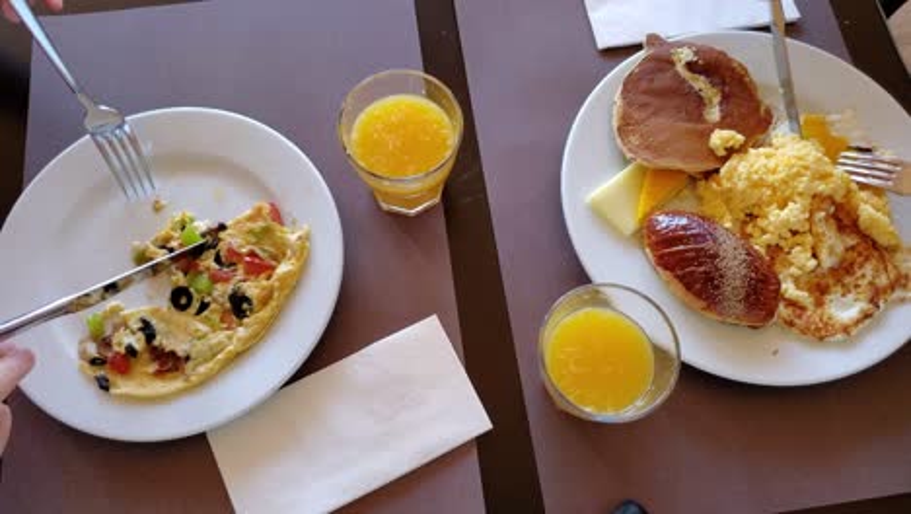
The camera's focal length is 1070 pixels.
### Give me the direct distance from the glass of orange juice at (401, 137) to the omelette at (197, 304). In m, please. No need to be exact.
0.19 meters

### Measure point (283, 55) to the scrambled egg at (793, 207), straight line. In m, please. No need to be exact.
0.41 meters

### Guess how far the omelette at (197, 304) is from the lens. In m, please. No need to be exact.
0.74 meters

### What's the camera depth reading for the glass of orange juice at (401, 137) in m? No need to be exact.
0.78 meters

### I'd like the distance from the camera to point (283, 55). In m, please. No need to be exact.
0.85 meters

### How far is it from point (283, 37) over to point (63, 183) in m? No need to be exact.
0.21 meters

### distance from camera to the scrambled egg at (793, 207) in m? No need to be exact.
0.75 meters

